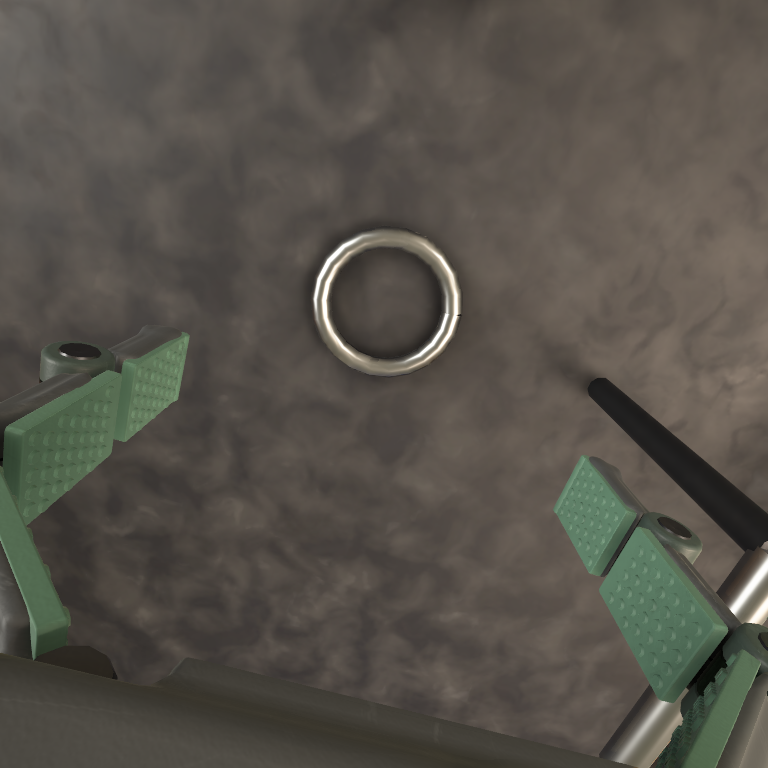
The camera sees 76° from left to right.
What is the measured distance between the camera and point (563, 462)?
424 millimetres

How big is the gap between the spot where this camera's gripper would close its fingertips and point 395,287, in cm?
22.4

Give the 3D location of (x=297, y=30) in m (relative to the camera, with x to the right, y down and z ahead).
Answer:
(-0.056, -0.230, 0.318)

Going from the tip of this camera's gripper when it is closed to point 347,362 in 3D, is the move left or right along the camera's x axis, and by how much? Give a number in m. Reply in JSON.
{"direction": "left", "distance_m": 0.028}

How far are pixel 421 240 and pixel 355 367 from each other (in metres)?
0.107

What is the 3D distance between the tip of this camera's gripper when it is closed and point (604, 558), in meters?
0.080

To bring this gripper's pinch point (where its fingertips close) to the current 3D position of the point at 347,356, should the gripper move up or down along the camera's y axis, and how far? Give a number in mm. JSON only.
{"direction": "up", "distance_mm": 36}

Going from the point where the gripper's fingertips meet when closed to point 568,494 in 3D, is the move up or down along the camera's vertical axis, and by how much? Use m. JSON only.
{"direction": "down", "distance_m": 0.024}

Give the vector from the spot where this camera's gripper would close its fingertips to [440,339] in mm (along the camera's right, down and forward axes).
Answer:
(43, -48, 203)

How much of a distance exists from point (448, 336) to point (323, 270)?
0.105 metres

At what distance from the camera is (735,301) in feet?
1.224

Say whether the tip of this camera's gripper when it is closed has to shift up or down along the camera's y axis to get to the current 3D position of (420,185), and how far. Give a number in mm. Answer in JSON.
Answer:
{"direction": "up", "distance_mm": 156}

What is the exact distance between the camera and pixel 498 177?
34.6cm

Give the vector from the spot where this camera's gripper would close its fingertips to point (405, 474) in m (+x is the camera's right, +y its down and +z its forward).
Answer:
(0.019, 0.065, 0.262)

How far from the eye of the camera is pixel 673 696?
0.363 ft

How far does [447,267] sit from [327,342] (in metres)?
0.106

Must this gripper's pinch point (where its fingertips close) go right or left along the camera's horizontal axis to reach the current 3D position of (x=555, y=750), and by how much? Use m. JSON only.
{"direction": "right", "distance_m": 0.019}

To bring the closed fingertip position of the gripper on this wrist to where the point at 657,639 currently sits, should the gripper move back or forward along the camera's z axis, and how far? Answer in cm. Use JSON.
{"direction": "back", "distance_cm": 5.3}

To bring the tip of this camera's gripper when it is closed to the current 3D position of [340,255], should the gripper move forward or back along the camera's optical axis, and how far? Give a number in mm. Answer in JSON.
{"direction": "forward", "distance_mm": 182}

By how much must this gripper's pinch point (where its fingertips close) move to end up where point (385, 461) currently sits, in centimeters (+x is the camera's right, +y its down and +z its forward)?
(0.2, 5.3, 25.8)
